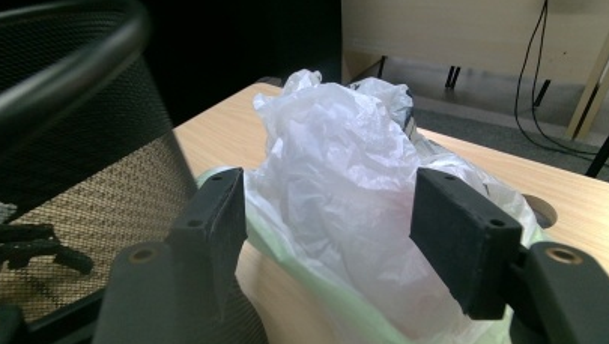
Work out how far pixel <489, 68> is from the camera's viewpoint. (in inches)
56.0 in
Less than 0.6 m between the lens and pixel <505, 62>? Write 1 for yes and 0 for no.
0
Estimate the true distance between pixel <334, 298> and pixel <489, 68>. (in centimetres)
155.3 cm
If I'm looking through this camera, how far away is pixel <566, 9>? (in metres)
1.137 m
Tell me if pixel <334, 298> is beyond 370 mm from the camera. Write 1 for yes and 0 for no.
0
